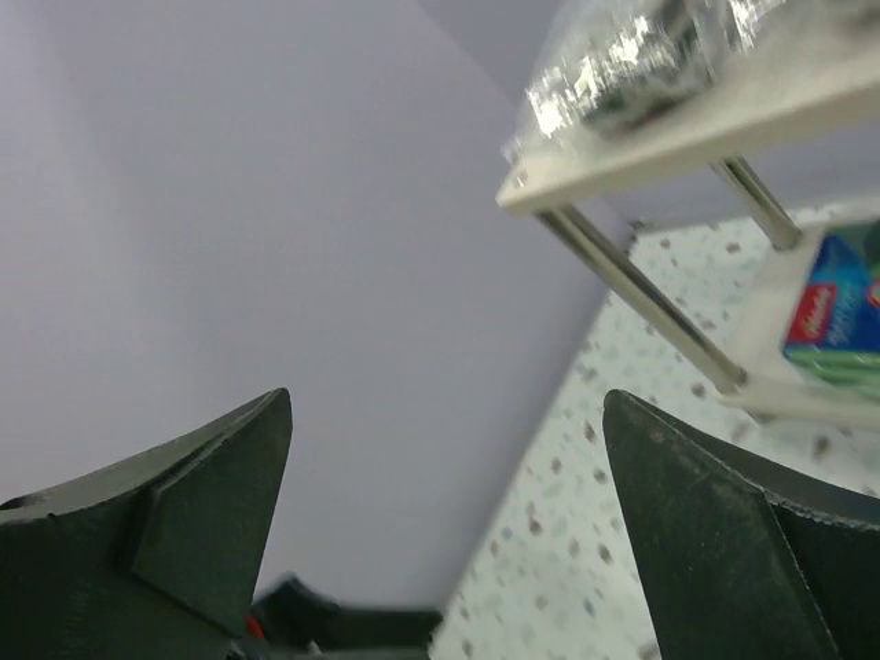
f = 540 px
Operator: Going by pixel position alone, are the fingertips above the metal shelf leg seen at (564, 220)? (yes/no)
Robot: no
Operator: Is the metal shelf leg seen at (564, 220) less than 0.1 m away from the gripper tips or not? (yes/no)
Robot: no
